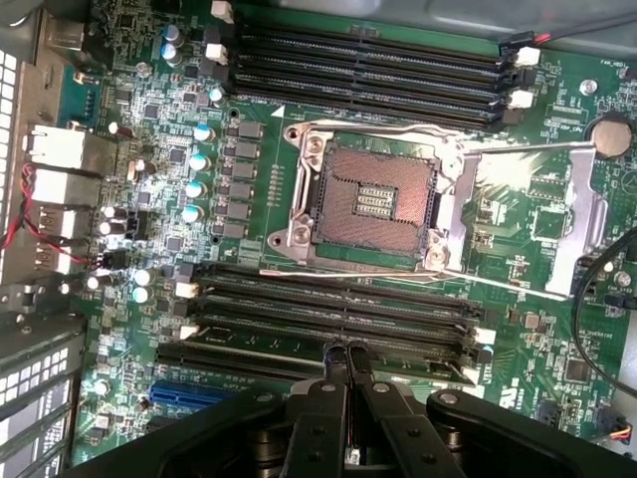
Looking through the camera, the open processor socket at column 368, row 204 is about 202 mm away.
Looking through the camera, point column 522, row 404 is about 206 mm away.
Looking through the camera, point column 298, row 369 is about 202 mm away.
Looking through the camera, point column 111, row 183 is about 205 mm away.
Looking through the camera, point column 411, row 81 is about 197 mm away.
Looking through the camera, point column 48, row 196 is about 178 mm away.
Looking through the camera, point column 615, row 235 is about 200 mm away.
Point column 60, row 71 has a depth from the camera of 187 mm.
